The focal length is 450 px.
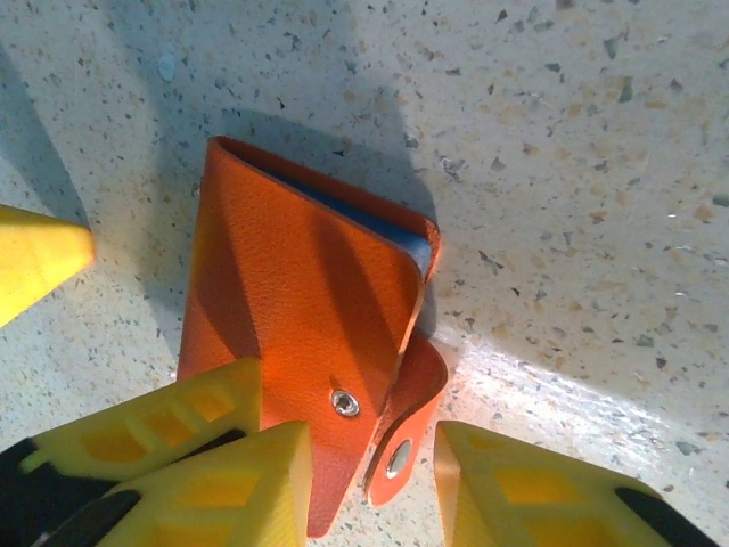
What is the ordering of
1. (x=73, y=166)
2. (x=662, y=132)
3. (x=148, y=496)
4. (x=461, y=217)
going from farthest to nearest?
(x=73, y=166) → (x=461, y=217) → (x=662, y=132) → (x=148, y=496)

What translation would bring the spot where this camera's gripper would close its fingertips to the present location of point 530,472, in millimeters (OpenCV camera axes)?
(25, -4, -22)

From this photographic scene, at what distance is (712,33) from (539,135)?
1.25 inches

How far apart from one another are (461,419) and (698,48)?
97 millimetres

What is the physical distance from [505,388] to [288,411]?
0.060 metres

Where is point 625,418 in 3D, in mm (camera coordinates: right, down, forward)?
(60, 33, 103)

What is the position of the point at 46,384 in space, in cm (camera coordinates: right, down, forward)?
(-16.2, 5.4, 22.3)

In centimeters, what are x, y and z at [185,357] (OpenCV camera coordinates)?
(-5.9, 2.6, 14.6)

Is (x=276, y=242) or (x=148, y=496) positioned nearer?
(x=148, y=496)

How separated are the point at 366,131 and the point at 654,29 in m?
0.062

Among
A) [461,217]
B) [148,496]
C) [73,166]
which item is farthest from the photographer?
[73,166]

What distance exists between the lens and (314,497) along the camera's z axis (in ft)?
0.433

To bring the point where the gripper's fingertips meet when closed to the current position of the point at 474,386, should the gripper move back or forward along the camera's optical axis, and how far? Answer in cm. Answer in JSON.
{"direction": "forward", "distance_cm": 2.4}

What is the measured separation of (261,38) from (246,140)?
27 mm

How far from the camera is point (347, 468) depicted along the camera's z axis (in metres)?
0.122

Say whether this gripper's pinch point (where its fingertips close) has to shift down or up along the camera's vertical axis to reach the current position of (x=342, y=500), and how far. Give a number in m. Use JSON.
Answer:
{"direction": "down", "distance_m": 0.029}

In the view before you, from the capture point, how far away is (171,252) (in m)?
0.155

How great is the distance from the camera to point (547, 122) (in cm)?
9.3

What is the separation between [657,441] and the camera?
10.1 cm

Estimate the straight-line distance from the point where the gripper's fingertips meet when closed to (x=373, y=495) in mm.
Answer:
24

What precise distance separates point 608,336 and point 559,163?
4.0 centimetres

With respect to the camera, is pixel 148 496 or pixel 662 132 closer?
pixel 148 496

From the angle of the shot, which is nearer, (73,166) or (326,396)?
(326,396)

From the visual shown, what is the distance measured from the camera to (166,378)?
6.94 inches

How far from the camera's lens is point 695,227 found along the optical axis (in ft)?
0.284

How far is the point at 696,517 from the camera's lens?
0.102 m

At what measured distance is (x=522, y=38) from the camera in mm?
91
